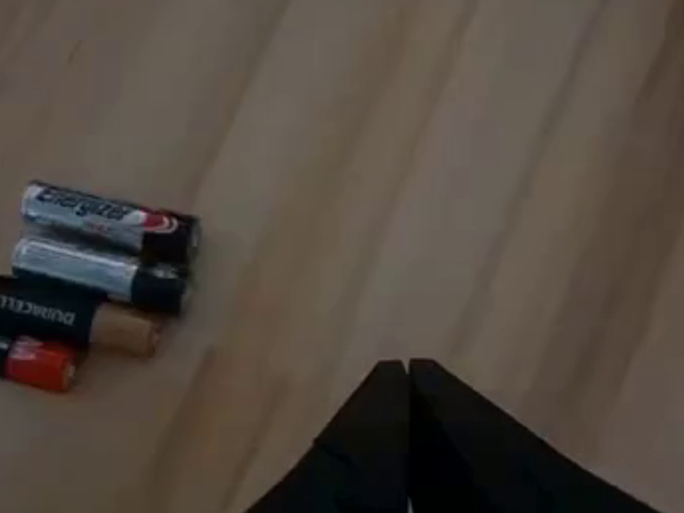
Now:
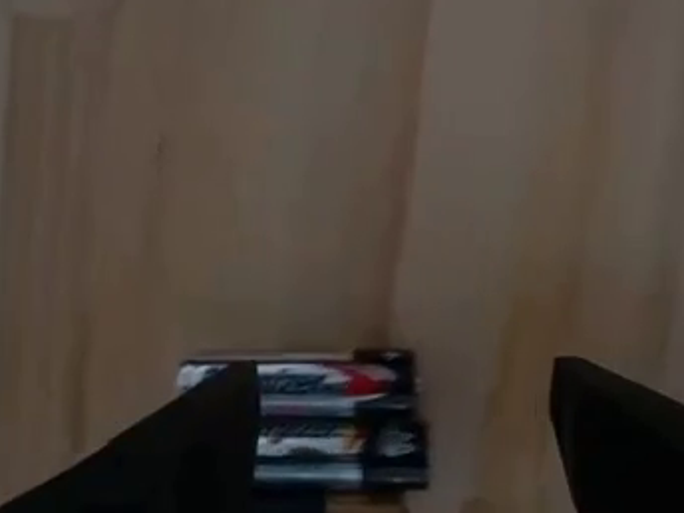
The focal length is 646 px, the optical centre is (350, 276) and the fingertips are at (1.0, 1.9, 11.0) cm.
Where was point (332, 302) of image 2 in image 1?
[155, 177]
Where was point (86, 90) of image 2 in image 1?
[37, 4]
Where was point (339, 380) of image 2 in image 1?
[138, 216]
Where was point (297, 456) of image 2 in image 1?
[91, 257]
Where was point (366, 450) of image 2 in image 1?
[142, 269]
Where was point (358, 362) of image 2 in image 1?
[158, 211]
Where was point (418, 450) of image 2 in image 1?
[179, 280]
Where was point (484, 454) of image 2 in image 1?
[230, 313]
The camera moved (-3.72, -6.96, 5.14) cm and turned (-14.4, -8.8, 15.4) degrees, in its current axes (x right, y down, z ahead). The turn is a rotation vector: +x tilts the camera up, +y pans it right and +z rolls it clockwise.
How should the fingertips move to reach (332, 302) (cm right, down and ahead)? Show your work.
In image 1: (155, 177)
Lens distortion: small
Without the rotation = (155, 177) rotated by (14.4, 8.8, -15.4) degrees = (208, 55)
Disparity in y = 55 − 302 = -247 px
Pixels from centre = 55 − 276 = -221 px
Depth = (focal length × move down − pixels from centre × move ahead) ÷ disparity = (646 × (-6.96) − (-221) × 5.14) ÷ (-247) = (-4496.16 − (-1135.94)) ÷ (-247) = -3360.22 ÷ (-247) = 13.6 cm
Right of the camera = (x − centre x) × depth ÷ focal length = (332 − 350) × 13.6 ÷ 646 = -0.4 cm
Down from the camera = (y − centre y) × depth ÷ focal length = (302 − 276) × 13.6 ÷ 646 = 0.5 cm
Offset = (right, down, depth) − fingertips = (-0.4, 0.5, 13.6) − (1.0, 1.9, 11.0) = (-1.4, -1.4, 2.6) cm
Between the fingers? no
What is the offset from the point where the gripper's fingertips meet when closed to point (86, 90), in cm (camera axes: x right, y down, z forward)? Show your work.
In image 1: (37, 4)
Lens distortion: small
Without the rotation = (37, 4) rotated by (14.4, 8.8, -15.4) degrees = (35, -91)
Disparity in y = -91 − 90 = -181 px
Pixels from centre = -91 − 276 = -367 px
Depth = (focal length × move down − pixels from centre × move ahead) ÷ disparity = (646 × (-6.96) − (-367) × 5.14) ÷ (-181) = (-4496.16 − (-1886.38)) ÷ (-181) = -2609.78 ÷ (-181) = 14.4 cm
Right of the camera = (x − centre x) × depth ÷ focal length = (86 − 350) × 14.4 ÷ 646 = -5.9 cm
Down from the camera = (y − centre y) × depth ÷ focal length = (90 − 276) × 14.4 ÷ 646 = -4.1 cm
Offset = (right, down, depth) − fingertips = (-5.9, -4.1, 14.4) − (1.0, 1.9, 11.0) = (-6.9, -6.0, 3.4) cm
Between the fingers? no
